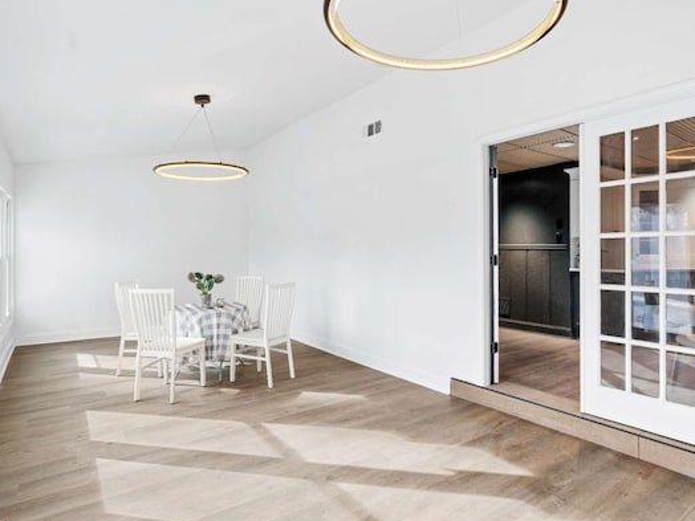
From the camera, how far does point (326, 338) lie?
6.15 m

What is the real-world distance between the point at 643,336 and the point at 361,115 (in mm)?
3626

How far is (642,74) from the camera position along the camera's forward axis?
2.94 m

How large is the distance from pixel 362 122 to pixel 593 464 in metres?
4.00

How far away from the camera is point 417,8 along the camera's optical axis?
3.60 meters

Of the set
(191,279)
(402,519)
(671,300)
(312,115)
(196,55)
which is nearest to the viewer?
(402,519)

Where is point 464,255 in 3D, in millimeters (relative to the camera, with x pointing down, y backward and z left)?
(-45, -4133, -1024)

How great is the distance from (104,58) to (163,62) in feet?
1.50

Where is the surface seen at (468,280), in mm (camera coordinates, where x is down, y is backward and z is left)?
(173, -4090, -1049)

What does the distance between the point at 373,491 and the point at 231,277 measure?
6189 mm

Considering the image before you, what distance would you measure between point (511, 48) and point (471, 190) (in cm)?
176

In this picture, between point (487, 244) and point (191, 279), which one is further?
point (191, 279)

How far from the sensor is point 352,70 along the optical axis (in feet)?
15.7

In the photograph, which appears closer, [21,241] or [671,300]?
[671,300]

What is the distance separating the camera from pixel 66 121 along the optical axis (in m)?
4.99

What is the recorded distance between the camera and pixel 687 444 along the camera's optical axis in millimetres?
2767

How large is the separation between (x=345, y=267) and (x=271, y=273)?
2.23 metres

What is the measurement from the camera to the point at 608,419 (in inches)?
126

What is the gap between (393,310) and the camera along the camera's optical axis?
16.3 feet

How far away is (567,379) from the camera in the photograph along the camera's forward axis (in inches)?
169

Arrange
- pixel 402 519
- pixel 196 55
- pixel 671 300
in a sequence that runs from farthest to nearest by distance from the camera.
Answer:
1. pixel 196 55
2. pixel 671 300
3. pixel 402 519

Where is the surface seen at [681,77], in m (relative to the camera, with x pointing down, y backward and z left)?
(-1.06, -2.76, -1.94)
